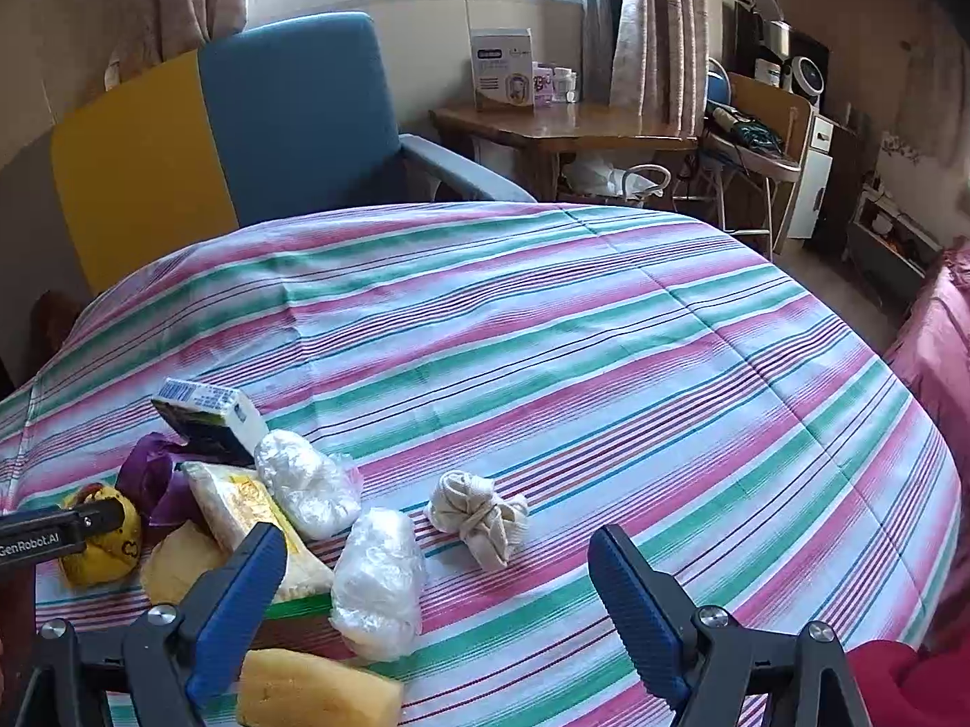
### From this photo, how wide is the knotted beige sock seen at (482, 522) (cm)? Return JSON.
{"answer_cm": 3.4}

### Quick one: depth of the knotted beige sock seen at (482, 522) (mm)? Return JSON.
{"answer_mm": 203}

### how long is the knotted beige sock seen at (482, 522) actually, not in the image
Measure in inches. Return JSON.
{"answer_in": 2.0}

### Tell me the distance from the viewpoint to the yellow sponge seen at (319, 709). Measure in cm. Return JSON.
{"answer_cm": 11.1}

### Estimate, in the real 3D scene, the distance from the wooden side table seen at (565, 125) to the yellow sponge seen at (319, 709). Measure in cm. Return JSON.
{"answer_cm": 102.4}

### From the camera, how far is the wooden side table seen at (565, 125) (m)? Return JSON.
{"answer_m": 0.758}

